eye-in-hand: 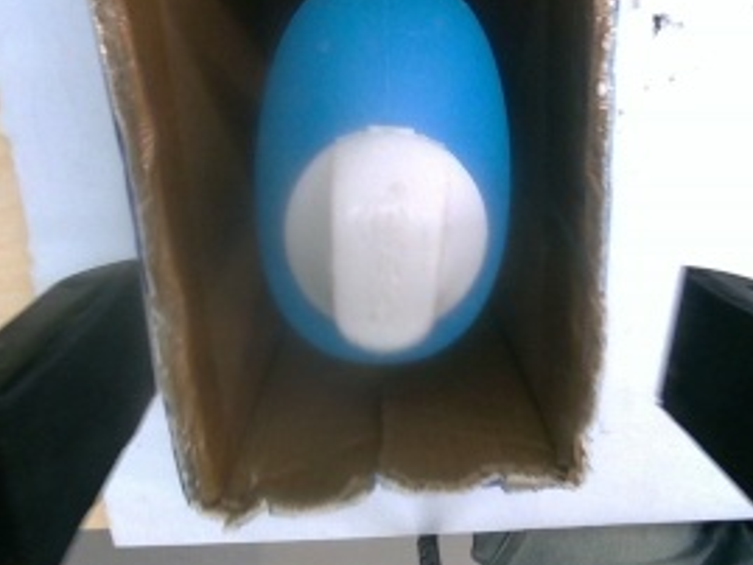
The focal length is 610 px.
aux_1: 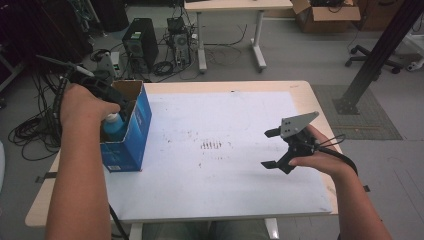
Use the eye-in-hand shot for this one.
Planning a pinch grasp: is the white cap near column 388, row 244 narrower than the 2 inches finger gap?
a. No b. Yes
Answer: b
